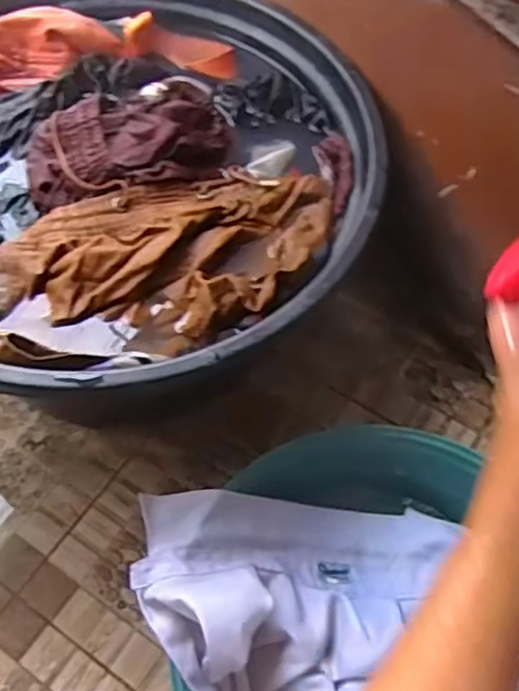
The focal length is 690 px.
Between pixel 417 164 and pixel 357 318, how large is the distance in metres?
0.19

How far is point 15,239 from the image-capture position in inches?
26.31

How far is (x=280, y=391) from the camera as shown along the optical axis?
824mm

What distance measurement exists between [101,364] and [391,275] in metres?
0.46

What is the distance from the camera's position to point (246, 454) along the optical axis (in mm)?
796

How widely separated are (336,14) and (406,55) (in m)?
0.12

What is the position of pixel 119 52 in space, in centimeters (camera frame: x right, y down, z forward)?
(-16.4, -33.9, 80.8)

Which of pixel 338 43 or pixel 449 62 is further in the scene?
pixel 338 43

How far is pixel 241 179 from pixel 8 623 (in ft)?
1.70

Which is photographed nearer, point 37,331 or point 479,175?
point 37,331

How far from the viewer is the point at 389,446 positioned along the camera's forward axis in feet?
2.26

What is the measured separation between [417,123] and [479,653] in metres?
0.59

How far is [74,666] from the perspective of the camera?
65.9cm

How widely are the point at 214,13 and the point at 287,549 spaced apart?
634mm

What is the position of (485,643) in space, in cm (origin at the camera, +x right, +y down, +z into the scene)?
(9.1, 12.0, 27.5)

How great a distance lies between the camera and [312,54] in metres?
0.79

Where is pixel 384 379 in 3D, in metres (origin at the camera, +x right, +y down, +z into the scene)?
(0.150, 0.042, 0.840)

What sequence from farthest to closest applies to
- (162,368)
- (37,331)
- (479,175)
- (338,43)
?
(338,43) > (479,175) > (37,331) > (162,368)

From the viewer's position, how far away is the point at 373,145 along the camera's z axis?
0.71 metres

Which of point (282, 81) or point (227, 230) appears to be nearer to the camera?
point (227, 230)

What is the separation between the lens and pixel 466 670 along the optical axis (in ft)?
0.88

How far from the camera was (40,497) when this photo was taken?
0.75m

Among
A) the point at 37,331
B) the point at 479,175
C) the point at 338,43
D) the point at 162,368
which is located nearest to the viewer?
the point at 162,368
